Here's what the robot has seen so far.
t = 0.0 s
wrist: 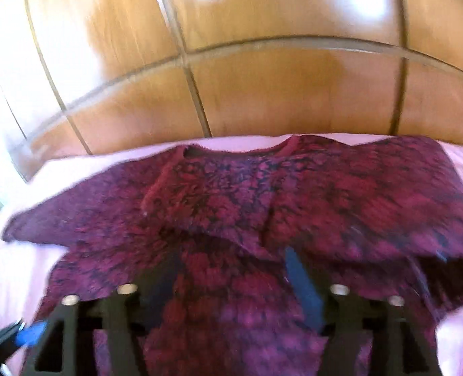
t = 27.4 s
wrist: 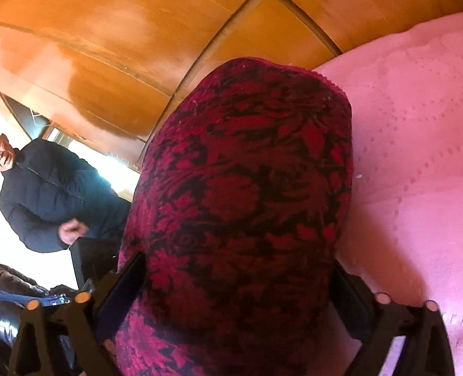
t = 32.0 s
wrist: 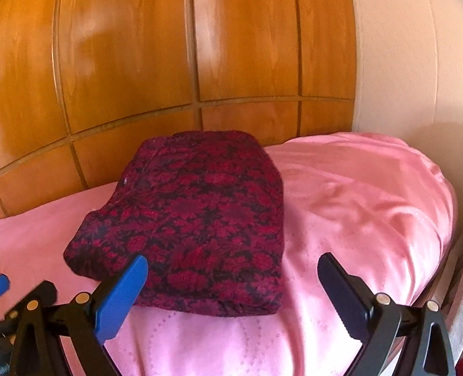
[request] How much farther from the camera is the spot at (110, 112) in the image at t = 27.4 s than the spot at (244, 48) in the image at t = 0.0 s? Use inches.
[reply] 15.0
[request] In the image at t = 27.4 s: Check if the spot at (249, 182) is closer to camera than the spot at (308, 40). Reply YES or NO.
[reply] YES
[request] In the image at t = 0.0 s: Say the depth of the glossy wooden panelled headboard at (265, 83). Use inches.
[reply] 13.8
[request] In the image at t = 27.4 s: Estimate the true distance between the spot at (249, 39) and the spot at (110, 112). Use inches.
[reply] 24.6
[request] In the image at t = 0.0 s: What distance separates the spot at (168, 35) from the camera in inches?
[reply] 11.5
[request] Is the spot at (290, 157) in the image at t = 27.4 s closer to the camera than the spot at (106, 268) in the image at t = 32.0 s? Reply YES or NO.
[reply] YES
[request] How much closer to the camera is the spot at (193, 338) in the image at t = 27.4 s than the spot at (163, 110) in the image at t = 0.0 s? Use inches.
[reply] 13.0
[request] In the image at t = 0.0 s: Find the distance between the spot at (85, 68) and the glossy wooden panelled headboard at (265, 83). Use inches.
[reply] 16.2
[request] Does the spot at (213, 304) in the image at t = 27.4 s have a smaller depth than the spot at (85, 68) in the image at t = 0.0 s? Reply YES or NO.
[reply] YES
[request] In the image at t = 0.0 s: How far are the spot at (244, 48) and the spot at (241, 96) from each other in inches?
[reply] 3.7
